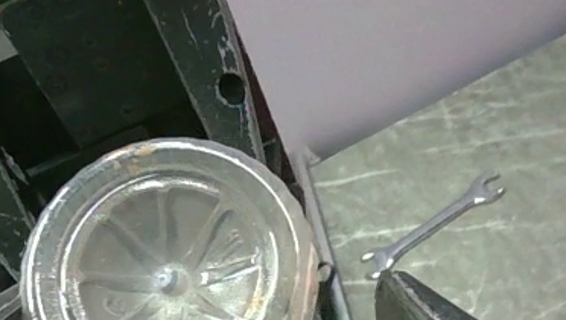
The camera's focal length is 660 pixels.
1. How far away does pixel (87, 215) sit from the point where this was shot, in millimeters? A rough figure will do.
It's about 114 millimeters away.
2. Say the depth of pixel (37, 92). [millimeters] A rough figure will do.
205 millimeters, roughly.
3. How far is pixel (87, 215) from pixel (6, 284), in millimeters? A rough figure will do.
464 millimeters or so.
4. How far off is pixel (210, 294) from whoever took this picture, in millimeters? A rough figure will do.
112 millimeters from the camera.
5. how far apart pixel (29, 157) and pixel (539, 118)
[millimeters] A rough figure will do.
roughly 625 millimeters
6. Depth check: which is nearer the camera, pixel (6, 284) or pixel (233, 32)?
Pixel (233, 32) is in front.
